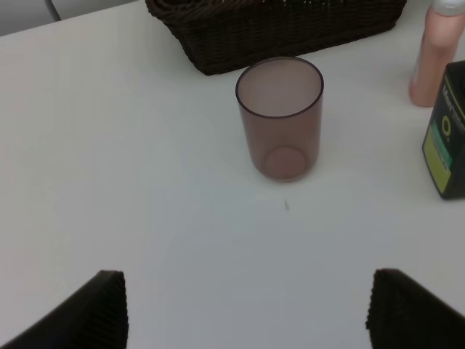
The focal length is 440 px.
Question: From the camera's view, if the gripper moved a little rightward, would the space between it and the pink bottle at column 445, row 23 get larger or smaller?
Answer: Smaller.

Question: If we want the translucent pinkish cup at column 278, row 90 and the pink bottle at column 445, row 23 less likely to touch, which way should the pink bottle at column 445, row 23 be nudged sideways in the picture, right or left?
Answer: Right.

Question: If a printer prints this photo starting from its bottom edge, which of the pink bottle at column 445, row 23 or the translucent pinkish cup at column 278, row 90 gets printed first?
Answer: The translucent pinkish cup.

